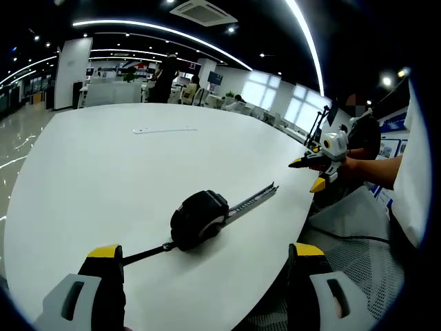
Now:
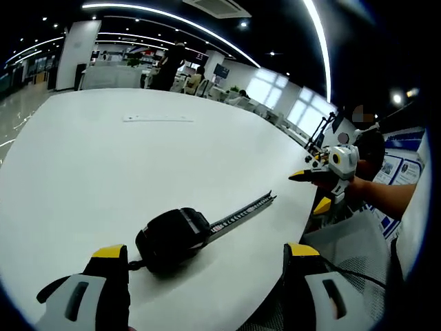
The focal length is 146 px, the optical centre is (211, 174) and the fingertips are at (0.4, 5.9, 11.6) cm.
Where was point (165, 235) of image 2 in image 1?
[197, 210]
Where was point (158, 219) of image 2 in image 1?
[190, 199]
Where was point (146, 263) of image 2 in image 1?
[177, 244]
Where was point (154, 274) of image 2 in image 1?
[184, 252]
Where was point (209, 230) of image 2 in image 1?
[227, 208]
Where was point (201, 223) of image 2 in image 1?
[221, 201]
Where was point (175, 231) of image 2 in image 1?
[203, 206]
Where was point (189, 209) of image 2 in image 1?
[211, 191]
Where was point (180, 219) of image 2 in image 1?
[207, 197]
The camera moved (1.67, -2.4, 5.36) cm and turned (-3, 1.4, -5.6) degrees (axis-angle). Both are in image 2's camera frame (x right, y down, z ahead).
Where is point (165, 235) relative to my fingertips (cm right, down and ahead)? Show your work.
In image 1: (197, 210)
Lens distortion: too large to triangulate
Estimated depth: about 12.3 cm
Right of the camera: about -4.3 cm
Down from the camera: about 5.6 cm
From the fingertips = (right, down, depth) - fingertips = (-4.3, 5.6, 12.3) - (0.4, 5.9, 11.6) = (-4.7, -0.3, 0.7) cm
Between the fingers? maybe
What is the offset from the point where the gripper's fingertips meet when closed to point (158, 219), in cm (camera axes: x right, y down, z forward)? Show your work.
In image 1: (190, 199)
Lens distortion: too large to triangulate
Estimated depth: about 13.2 cm
Right of the camera: about -5.2 cm
Down from the camera: about 4.4 cm
From the fingertips = (right, down, depth) - fingertips = (-5.2, 4.4, 13.2) - (0.4, 5.9, 11.6) = (-5.6, -1.5, 1.6) cm
Between the fingers? no
